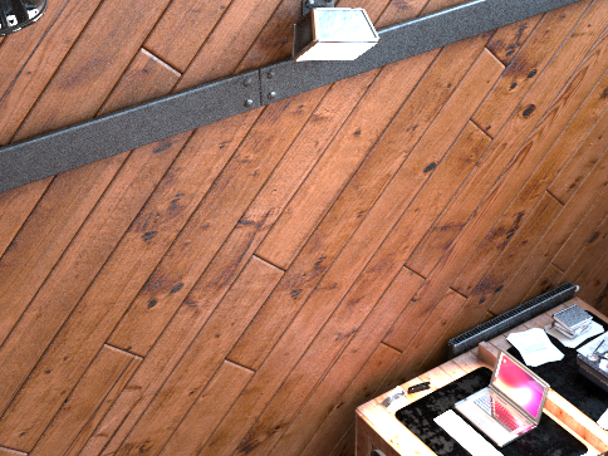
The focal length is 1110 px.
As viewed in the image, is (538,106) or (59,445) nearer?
(59,445)

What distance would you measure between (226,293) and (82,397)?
82 centimetres

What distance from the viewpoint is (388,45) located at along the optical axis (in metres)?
5.07

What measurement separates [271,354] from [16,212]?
1.73 metres

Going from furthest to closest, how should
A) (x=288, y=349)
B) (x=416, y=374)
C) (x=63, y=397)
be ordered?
(x=416, y=374), (x=288, y=349), (x=63, y=397)

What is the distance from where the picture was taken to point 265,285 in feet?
17.7

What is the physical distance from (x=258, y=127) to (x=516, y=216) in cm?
203

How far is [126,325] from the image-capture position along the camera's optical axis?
5.01 m

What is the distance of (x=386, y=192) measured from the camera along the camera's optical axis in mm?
5591

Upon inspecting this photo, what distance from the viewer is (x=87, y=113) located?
4.39 meters

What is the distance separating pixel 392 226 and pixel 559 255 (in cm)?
152

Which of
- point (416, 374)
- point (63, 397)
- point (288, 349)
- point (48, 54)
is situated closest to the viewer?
point (48, 54)

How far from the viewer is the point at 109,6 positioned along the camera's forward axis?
4234 mm

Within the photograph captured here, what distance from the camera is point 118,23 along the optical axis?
429cm

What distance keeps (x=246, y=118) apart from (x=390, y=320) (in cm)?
174

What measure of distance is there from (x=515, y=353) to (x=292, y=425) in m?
1.41

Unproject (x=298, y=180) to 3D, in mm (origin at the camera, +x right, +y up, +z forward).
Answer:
(-25, 219, 5202)

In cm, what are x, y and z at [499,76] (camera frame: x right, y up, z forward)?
(99, 76, 567)

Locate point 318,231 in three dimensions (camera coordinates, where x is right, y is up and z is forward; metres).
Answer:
(0.07, -0.02, 5.44)

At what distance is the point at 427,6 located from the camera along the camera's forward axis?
5.17 meters

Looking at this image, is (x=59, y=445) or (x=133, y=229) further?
(x=59, y=445)

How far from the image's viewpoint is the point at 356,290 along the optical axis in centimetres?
581

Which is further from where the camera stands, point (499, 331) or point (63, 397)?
point (499, 331)
